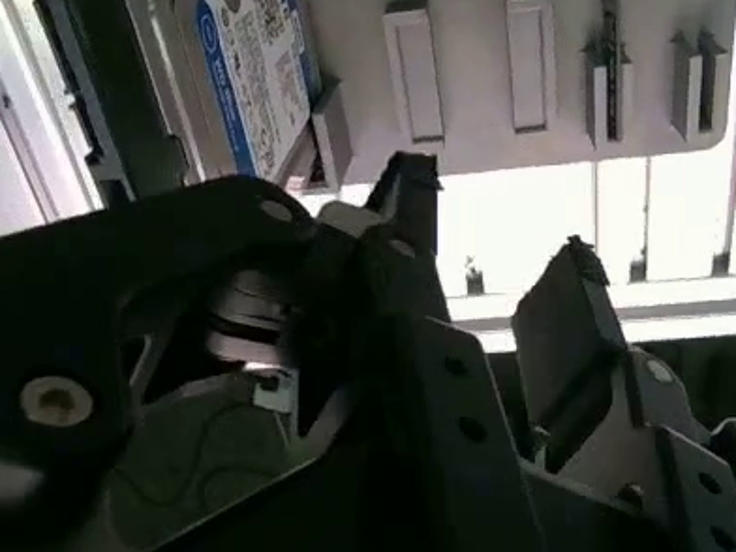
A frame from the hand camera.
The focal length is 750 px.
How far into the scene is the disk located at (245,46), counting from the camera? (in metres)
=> 0.222
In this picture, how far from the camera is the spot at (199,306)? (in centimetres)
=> 10.3
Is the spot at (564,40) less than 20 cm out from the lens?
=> no
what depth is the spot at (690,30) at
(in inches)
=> 11.2
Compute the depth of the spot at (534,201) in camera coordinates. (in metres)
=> 0.342
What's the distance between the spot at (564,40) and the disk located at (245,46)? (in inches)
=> 5.4
